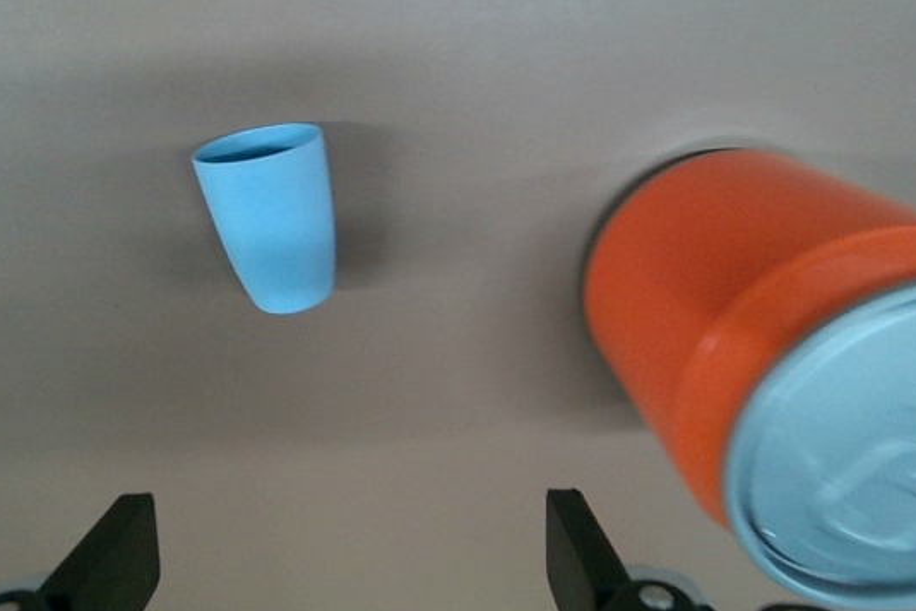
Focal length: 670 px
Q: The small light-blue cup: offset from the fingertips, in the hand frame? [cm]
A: Left 6.3cm, up 8.0cm, forward 22.9cm
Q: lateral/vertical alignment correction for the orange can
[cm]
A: Right 17.1cm, up 3.1cm
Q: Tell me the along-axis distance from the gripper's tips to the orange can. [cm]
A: 12.4cm
